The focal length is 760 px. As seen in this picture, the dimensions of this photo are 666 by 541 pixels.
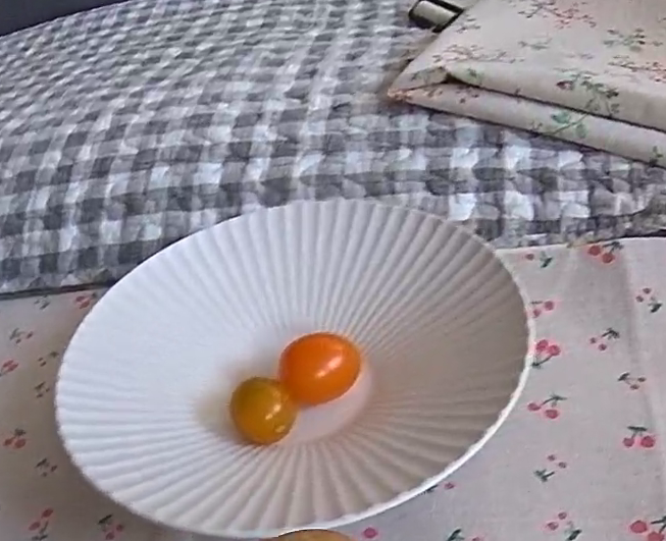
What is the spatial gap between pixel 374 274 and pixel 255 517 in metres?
0.162

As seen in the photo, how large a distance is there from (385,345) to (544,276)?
3.65 inches

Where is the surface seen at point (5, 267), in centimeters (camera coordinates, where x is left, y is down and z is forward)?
(22.1, -0.8, 48.5)

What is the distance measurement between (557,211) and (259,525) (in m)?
0.244

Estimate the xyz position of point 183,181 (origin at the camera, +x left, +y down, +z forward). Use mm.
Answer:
(93, -57, 468)

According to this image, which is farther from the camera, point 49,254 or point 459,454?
point 49,254

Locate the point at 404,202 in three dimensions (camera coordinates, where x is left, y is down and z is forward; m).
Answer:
(-0.040, -0.039, 0.425)

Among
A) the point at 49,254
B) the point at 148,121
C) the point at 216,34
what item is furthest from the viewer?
the point at 216,34

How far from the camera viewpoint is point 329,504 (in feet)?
0.867

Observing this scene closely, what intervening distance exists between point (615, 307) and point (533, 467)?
104 millimetres

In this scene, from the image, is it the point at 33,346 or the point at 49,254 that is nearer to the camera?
the point at 33,346

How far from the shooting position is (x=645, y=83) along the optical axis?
42.2 centimetres

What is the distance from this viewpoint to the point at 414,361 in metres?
0.345

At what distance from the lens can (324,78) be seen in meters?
0.531

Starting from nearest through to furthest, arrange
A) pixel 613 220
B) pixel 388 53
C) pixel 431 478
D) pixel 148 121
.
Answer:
pixel 431 478
pixel 613 220
pixel 148 121
pixel 388 53

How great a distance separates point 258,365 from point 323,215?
93 millimetres

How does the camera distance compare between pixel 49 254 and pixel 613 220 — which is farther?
pixel 49 254

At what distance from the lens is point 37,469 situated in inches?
13.92

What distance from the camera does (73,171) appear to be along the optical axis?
1.635ft

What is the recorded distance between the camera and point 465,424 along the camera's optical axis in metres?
0.285

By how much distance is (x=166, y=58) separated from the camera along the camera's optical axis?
66.5cm

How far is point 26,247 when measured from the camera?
483mm

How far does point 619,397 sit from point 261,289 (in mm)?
190
